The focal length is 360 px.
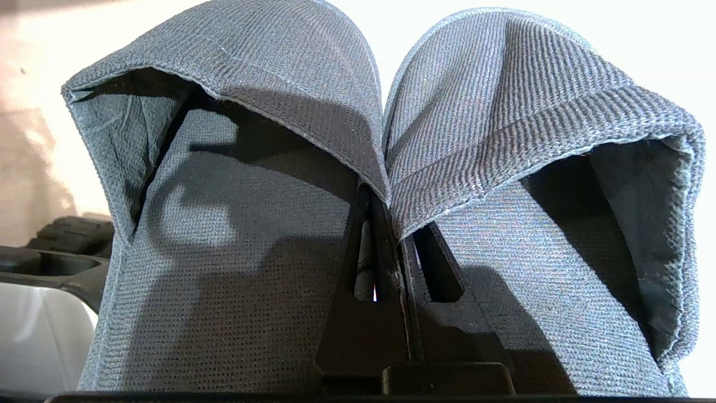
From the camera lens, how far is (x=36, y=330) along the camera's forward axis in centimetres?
27.2

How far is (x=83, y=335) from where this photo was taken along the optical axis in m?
0.274

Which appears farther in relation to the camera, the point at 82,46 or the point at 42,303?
the point at 82,46

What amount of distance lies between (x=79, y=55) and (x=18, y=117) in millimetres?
117

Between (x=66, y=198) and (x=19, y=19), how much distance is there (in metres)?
0.236

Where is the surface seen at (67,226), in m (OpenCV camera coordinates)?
(-0.341, 0.029, 0.417)

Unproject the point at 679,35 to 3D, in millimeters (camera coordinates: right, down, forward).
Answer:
(453, -235, 511)

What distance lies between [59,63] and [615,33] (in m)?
0.761

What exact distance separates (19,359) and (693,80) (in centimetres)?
83.7

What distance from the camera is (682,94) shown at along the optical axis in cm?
52.3

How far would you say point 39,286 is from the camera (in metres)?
0.269

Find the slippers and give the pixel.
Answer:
(235, 112)

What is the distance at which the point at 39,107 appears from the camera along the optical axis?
482mm

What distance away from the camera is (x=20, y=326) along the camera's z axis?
0.888ft

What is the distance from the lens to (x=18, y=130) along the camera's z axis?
0.483 m

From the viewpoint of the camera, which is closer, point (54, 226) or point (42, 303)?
point (42, 303)

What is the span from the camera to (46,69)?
0.477 metres
